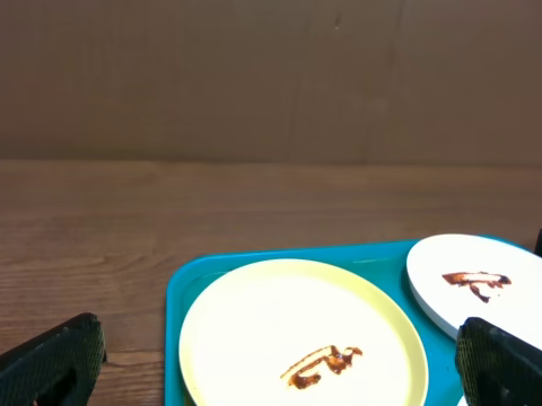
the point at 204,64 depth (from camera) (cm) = 53.9
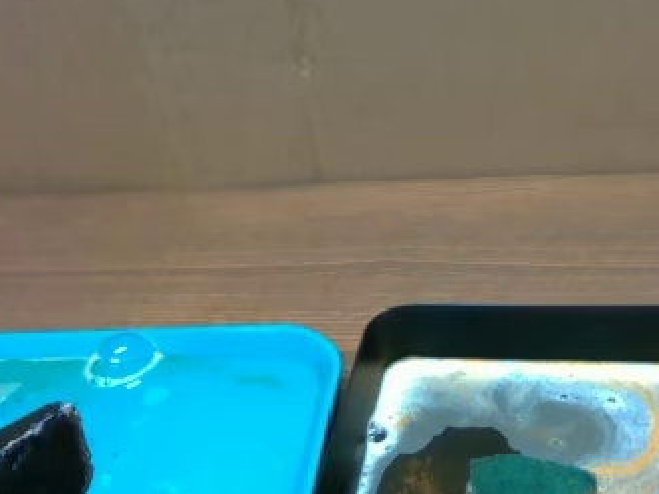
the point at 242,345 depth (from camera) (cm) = 42.2
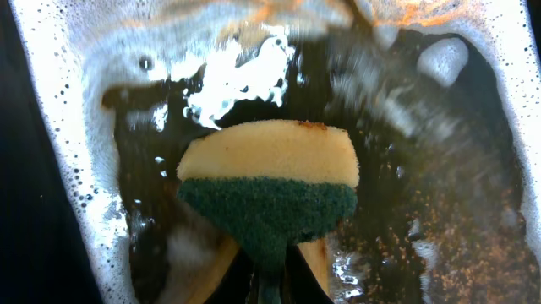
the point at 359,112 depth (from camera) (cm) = 9.7
